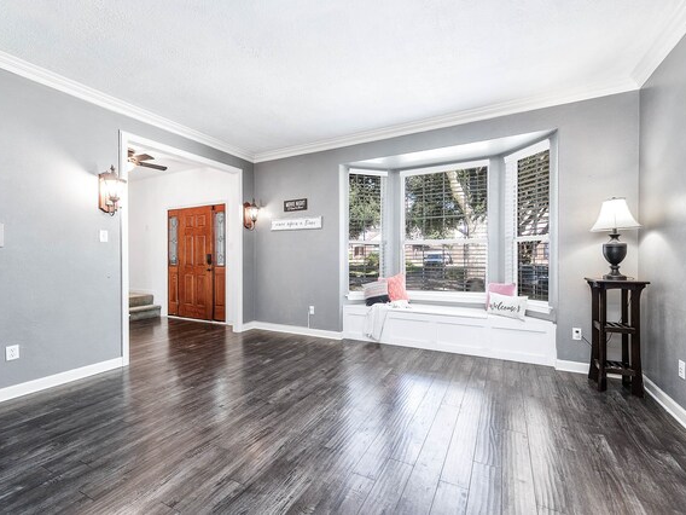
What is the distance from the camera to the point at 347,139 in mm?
4438

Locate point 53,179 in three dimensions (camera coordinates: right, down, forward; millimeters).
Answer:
(-2698, -729, 3035)

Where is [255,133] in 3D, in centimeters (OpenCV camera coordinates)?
(-119, -169, 432)

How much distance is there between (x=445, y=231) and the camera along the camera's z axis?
4.49 m

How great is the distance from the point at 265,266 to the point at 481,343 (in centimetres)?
344

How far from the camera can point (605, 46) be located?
7.96ft

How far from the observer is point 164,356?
3859mm

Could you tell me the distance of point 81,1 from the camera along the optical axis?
2.10 meters

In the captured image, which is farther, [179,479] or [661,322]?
[661,322]

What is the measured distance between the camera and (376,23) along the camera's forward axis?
87.8 inches

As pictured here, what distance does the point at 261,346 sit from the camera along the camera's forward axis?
13.8 feet

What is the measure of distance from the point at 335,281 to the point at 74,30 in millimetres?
3523

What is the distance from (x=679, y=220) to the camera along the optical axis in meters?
2.22

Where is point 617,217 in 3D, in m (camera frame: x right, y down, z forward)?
(2.39, -0.35, 2.62)

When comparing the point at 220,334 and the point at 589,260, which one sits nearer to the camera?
the point at 589,260

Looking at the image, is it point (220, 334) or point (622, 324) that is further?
point (220, 334)

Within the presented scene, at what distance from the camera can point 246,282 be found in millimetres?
5166

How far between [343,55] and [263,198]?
3.02 metres

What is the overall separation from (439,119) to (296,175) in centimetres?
226

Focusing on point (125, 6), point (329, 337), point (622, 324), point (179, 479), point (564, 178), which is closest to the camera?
point (179, 479)

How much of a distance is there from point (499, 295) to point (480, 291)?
0.51 m

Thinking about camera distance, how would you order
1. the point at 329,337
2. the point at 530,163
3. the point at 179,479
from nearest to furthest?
1. the point at 179,479
2. the point at 530,163
3. the point at 329,337

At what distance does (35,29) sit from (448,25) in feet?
9.92
